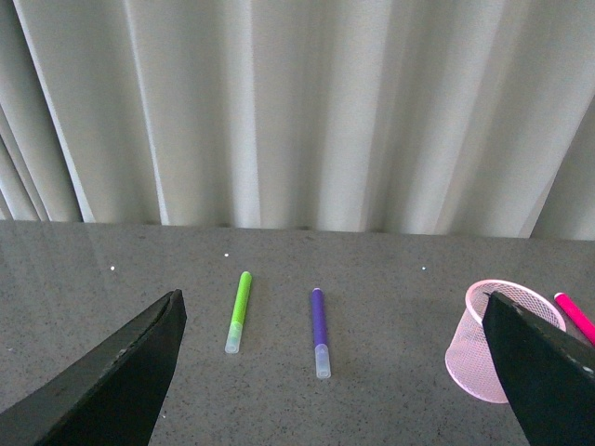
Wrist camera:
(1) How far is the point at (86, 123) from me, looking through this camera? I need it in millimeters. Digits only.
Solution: 553
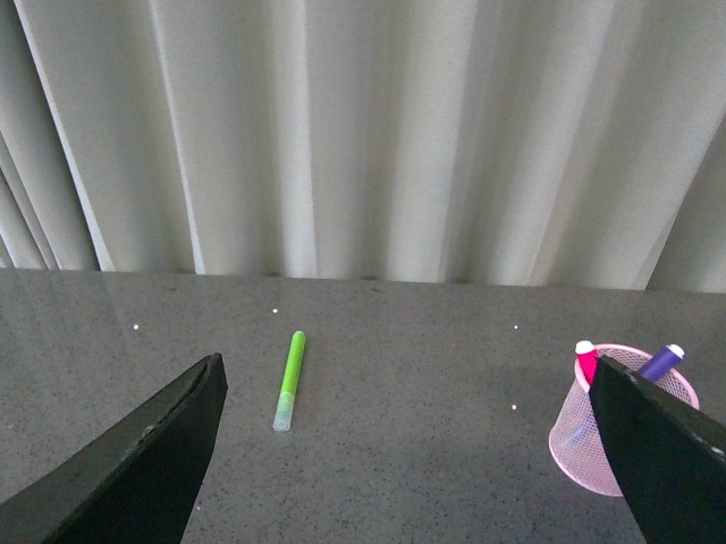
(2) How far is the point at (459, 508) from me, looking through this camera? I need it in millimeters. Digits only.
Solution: 368
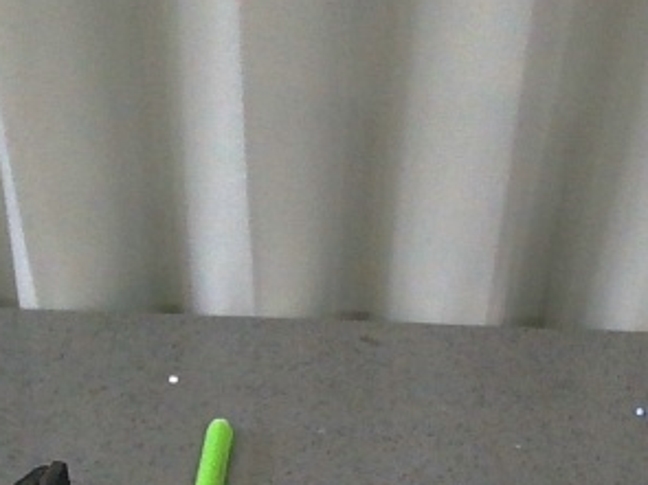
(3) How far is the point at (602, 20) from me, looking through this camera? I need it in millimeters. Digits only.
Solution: 588
